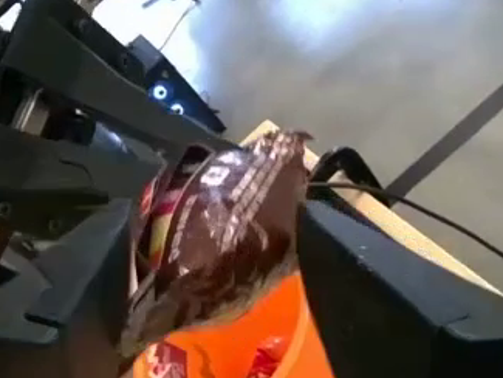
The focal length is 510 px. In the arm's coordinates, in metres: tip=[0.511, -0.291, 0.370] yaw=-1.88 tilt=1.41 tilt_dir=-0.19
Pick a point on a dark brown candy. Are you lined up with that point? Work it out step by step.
Dark brown candy: pixel (229, 253)
Going straight down, the gripper lands at: (228, 227)
Error right in the image: about -0.001 m
Error up in the image: about -0.007 m
Image right, in the arm's axes = (cos(yaw), sin(yaw)) = (cos(-1.88), sin(-1.88)) = (-0.304, -0.953)
Image up, in the arm's axes = (-sin(yaw), cos(yaw)) = (0.953, -0.304)
Move = error right * image right + error up * image up = -0.001 * (-0.304, -0.953) + (-0.007) * (0.953, -0.304) = (-0.006, 0.003) m
Target = tip + move = (0.511, -0.291) + (-0.006, 0.003) = (0.505, -0.288) m
Length of the move = sqrt((-0.006)^2 + 0.003^2) = 0.007 m
Lined up (within 0.02 m)? 0.007 < 0.02, so yes
